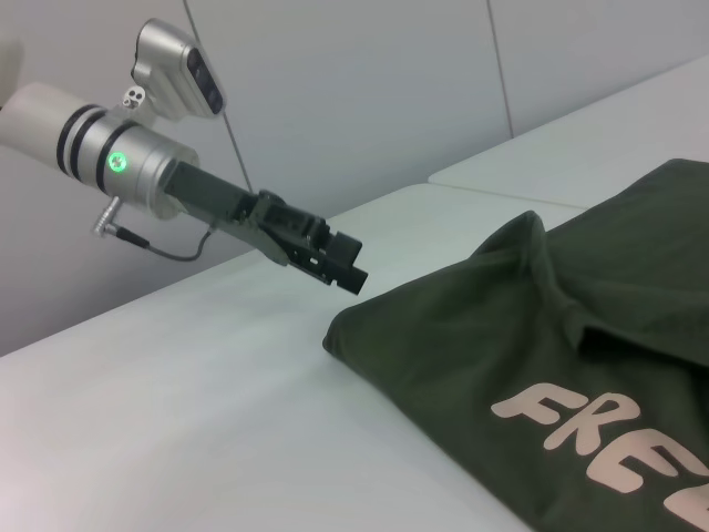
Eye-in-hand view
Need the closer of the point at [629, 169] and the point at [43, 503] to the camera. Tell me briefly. Should be the point at [43, 503].
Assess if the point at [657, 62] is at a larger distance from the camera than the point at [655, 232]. Yes.
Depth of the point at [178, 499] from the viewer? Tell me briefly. Depth: 39.7 cm.
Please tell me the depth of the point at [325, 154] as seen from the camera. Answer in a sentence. The camera is 90.6 cm from the point at [325, 154].
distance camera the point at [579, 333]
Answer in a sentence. It's 43.7 cm away.
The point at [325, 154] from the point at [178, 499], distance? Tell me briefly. roughly 58.8 cm
